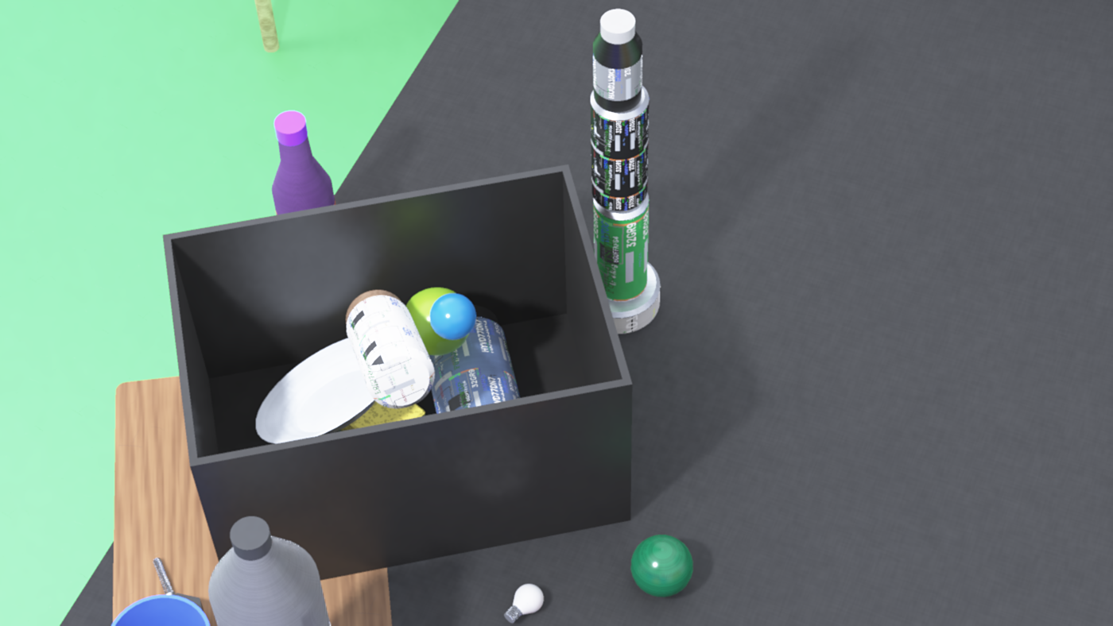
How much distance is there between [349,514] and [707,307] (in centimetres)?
46.8

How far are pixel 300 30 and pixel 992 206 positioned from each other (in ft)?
6.049

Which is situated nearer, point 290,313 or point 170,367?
point 290,313

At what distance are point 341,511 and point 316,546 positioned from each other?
0.190 ft

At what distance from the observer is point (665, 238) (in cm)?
210.4

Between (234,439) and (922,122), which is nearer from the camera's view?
(234,439)

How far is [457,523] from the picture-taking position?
1833mm

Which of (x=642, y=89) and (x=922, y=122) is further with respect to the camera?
(x=922, y=122)

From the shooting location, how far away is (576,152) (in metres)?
2.182

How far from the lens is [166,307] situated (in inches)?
128.82

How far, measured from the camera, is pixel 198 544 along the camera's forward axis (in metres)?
1.886

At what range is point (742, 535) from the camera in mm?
1880

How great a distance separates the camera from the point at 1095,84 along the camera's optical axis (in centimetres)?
222.6

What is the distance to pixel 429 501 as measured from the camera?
1.794m

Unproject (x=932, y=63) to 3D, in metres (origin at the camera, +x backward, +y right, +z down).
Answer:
(-2.253, 0.422, -0.281)

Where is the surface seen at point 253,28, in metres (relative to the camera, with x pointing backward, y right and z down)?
(-3.667, -0.555, -0.520)

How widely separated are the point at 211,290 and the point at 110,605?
0.308 meters
